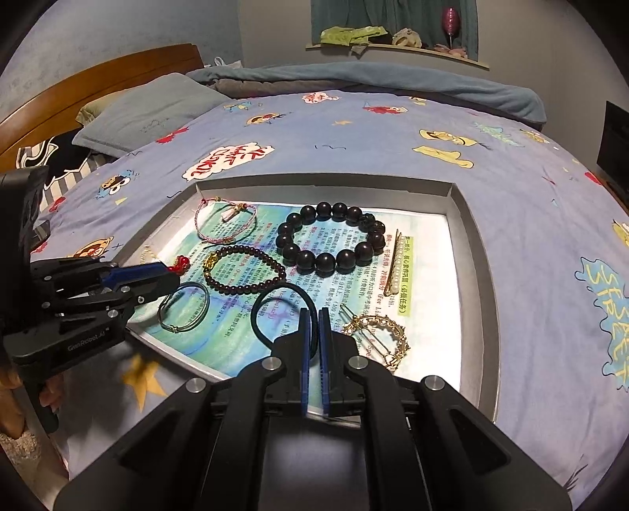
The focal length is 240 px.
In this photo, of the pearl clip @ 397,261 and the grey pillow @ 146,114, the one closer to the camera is the pearl clip.
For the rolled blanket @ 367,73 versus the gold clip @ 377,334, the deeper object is the rolled blanket.
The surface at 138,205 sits 316 mm from the camera.
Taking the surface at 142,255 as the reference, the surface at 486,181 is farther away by 43 mm.
